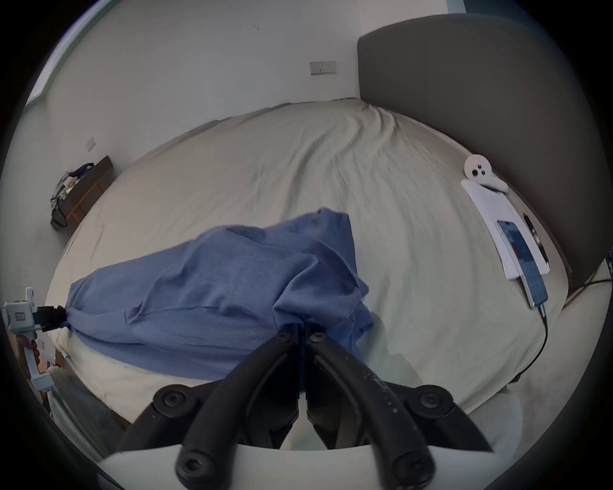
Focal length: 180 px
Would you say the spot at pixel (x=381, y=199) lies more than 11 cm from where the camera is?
yes
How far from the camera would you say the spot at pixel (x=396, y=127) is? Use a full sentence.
In this image, the depth of the spot at pixel (x=396, y=127) is roughly 47.7 cm.
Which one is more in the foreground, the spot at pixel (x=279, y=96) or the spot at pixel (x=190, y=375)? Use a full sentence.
In the comparison between the spot at pixel (x=279, y=96) and the spot at pixel (x=190, y=375), the closer to the camera is the spot at pixel (x=190, y=375).
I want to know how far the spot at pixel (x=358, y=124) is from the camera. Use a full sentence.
Relative to the camera, the spot at pixel (x=358, y=124) sits at a depth of 49.9 cm.
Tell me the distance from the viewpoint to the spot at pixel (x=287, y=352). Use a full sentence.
Seen from the camera, the spot at pixel (x=287, y=352) lies at a depth of 7.4 cm.
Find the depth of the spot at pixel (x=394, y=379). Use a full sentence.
The camera sees the spot at pixel (x=394, y=379) at a depth of 11.0 cm.
